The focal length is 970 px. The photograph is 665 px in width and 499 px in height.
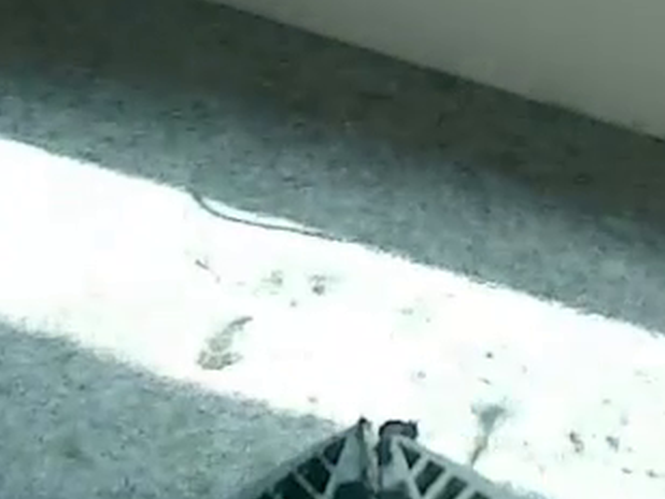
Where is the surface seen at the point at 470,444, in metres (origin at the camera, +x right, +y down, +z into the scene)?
(0.043, 0.061, 0.298)

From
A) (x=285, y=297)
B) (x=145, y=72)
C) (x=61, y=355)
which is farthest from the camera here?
(x=145, y=72)

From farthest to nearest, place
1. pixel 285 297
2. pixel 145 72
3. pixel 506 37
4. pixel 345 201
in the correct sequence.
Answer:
pixel 506 37, pixel 145 72, pixel 345 201, pixel 285 297

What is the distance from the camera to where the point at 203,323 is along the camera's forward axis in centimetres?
31.9

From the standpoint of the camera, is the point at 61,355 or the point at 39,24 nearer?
the point at 61,355

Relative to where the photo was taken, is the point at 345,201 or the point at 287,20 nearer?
the point at 345,201

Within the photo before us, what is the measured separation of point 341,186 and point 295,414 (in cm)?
12.2

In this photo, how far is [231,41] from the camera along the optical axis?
45.9cm

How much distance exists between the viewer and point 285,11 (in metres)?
0.48

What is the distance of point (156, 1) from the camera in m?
0.47

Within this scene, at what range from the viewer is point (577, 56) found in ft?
1.50

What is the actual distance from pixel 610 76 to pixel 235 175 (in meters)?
0.20

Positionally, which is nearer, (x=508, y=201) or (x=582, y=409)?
(x=582, y=409)

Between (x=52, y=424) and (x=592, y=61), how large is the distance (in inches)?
11.98

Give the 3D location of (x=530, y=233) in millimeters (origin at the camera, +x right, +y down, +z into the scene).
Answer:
(81, -7, 390)

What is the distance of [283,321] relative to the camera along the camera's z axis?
32.5 centimetres

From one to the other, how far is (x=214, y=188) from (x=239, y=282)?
2.07 inches

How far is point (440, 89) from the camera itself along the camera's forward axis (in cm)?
46.3

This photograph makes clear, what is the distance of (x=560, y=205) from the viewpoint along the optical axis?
0.41 meters

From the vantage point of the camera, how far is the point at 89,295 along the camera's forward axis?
31.9 cm

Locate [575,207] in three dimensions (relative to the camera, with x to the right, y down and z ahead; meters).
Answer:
(0.104, -0.018, 0.410)

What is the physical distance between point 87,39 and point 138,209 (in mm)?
116

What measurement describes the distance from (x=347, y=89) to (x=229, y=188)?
98 mm
